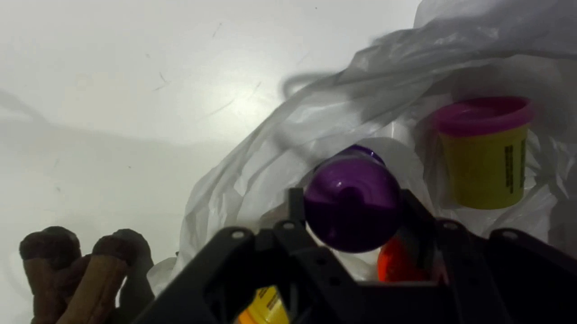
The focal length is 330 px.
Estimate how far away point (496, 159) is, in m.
0.176
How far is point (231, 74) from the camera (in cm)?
22.8
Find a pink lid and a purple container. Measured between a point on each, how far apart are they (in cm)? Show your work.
Pink lid: pixel (484, 124), depth: about 17.0 cm
Purple container: pixel (349, 180), depth: about 15.4 cm
Gap in the image plane: about 7.8 cm
Depth gap = 17.0 - 15.4 = 1.6 cm
Straight-line distance = sqrt(gap in the image plane^2 + depth gap^2) = sqrt(7.8^2 + 1.6^2) = 8.0 cm
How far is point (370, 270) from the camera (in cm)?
23.9
